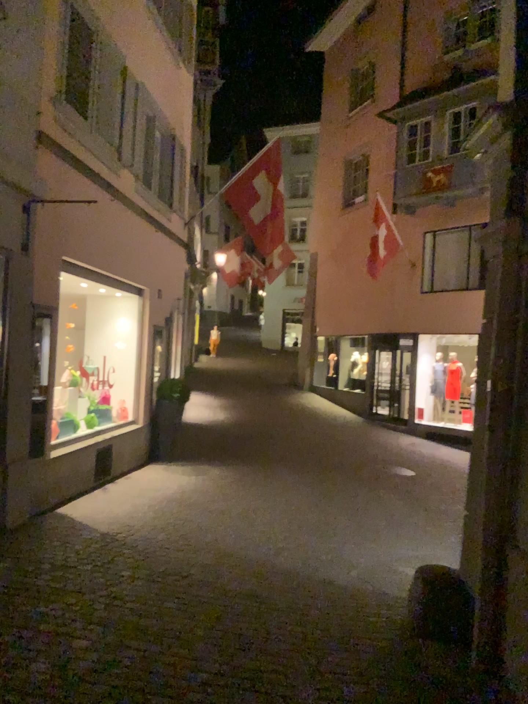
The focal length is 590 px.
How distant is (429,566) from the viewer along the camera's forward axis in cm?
396

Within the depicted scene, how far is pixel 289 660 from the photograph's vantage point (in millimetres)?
3410

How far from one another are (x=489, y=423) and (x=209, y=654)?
211 cm

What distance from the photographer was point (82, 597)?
389cm

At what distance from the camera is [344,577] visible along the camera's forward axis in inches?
188

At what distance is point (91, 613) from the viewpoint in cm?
367

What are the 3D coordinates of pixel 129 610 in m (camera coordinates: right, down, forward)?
(-0.86, 1.71, 3.78)

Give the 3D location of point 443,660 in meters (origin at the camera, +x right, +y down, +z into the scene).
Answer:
(1.04, 1.83, 3.42)

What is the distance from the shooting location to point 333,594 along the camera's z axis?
176 inches

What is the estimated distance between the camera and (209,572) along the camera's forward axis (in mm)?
4660

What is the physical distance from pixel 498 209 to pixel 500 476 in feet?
5.62

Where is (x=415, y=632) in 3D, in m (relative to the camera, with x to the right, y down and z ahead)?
(0.96, 1.82, 3.72)

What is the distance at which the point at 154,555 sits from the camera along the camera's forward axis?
15.9 feet

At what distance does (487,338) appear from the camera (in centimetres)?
362
